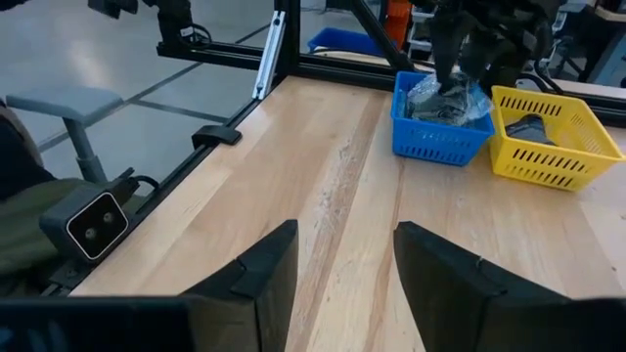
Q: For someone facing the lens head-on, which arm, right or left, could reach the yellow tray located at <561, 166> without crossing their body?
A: left
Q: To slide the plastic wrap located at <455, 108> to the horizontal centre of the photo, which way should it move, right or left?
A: left
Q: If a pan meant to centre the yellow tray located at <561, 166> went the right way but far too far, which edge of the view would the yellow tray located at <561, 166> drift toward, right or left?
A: left
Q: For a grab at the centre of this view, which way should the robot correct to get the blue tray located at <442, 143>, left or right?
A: right
